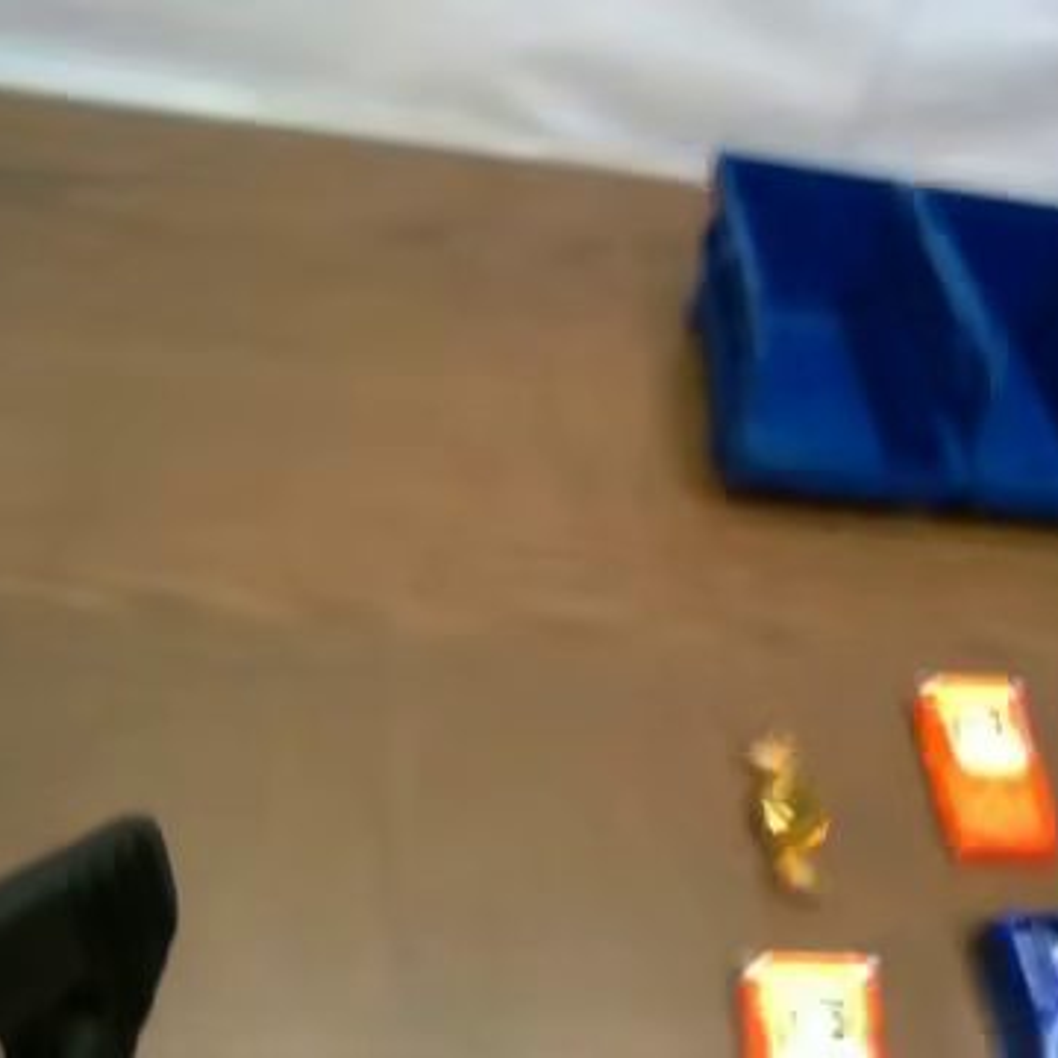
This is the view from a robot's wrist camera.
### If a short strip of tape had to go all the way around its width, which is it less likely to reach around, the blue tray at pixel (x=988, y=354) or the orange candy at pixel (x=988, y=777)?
the blue tray

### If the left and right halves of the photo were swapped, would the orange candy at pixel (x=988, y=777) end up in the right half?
no

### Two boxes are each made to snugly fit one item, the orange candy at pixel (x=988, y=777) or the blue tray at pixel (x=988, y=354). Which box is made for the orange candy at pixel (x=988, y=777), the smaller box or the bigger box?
the smaller box

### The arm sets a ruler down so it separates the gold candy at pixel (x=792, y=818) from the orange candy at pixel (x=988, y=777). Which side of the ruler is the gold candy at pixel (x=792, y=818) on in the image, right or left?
left

